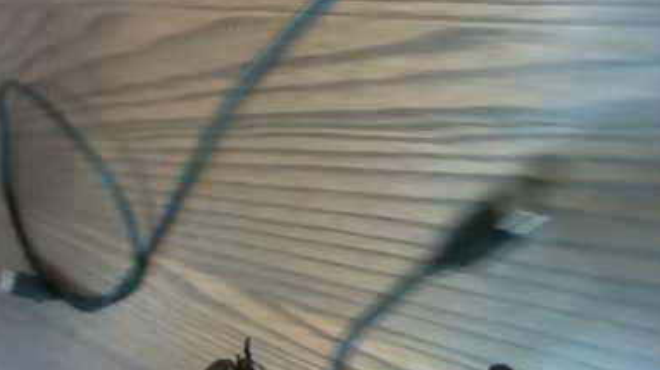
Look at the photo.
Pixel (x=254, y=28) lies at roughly 227 millimetres from the camera.
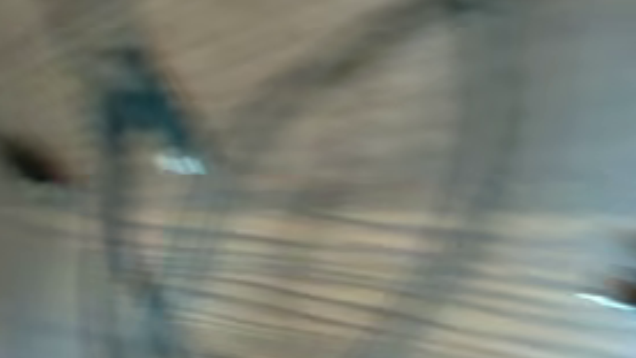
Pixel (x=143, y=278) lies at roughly 338 millimetres from the camera.
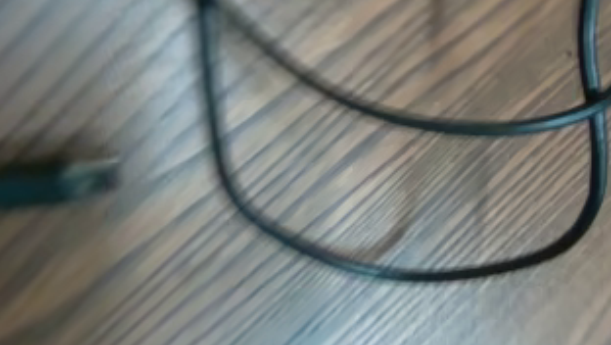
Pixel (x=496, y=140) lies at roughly 236 millimetres from the camera.
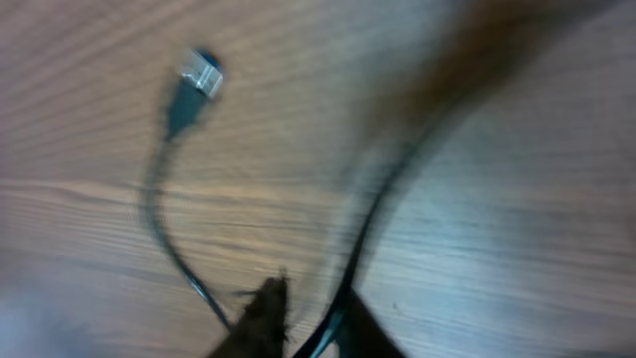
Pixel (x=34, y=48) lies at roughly 163 millimetres from the camera.
